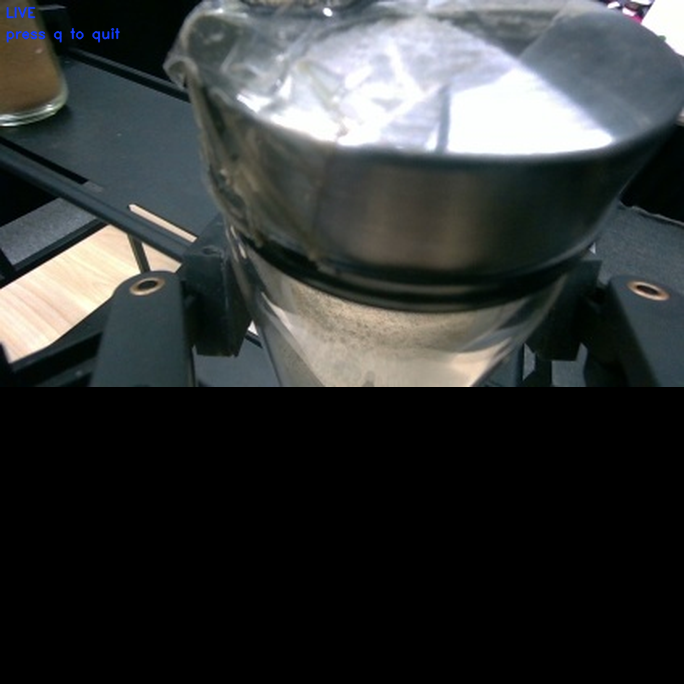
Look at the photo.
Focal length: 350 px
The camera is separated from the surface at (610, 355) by 64 millimeters.
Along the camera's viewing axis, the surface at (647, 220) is 2158 millimeters out.
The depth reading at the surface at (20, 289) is 432 millimeters.
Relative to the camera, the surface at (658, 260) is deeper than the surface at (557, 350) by 1775 millimeters.
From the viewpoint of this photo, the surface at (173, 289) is 66 millimeters away.
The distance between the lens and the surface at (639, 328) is 56 millimeters.
